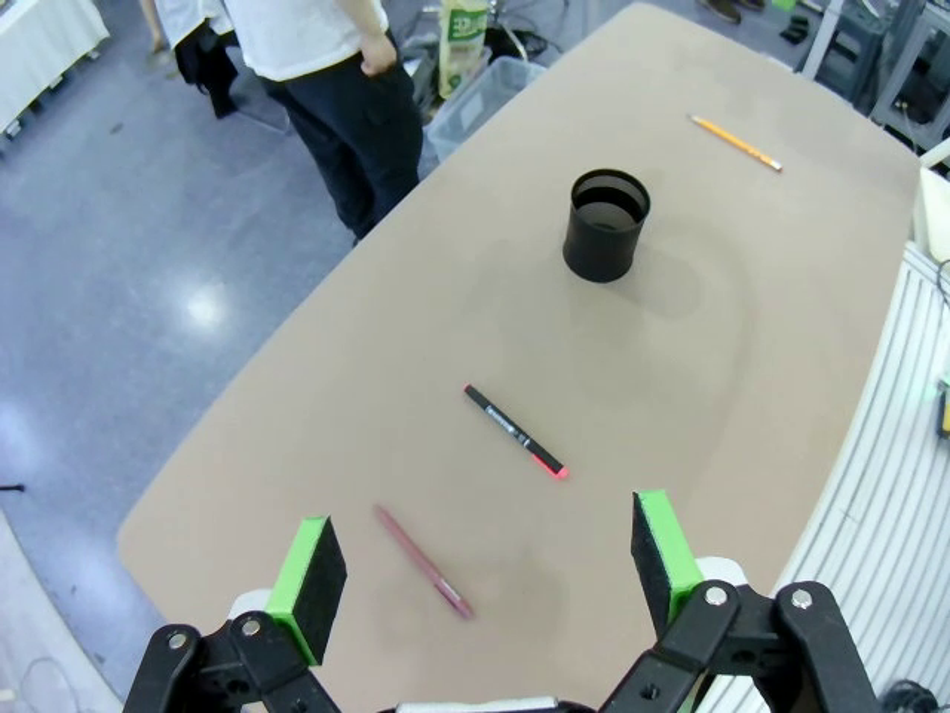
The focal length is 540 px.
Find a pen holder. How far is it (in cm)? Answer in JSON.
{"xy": [609, 199], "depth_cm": 55.9}
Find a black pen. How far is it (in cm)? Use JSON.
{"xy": [515, 431], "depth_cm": 52.9}
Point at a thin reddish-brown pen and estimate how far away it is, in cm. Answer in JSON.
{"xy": [410, 548], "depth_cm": 49.5}
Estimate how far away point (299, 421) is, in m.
0.555
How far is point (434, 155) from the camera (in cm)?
182.8
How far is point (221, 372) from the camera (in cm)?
162.8
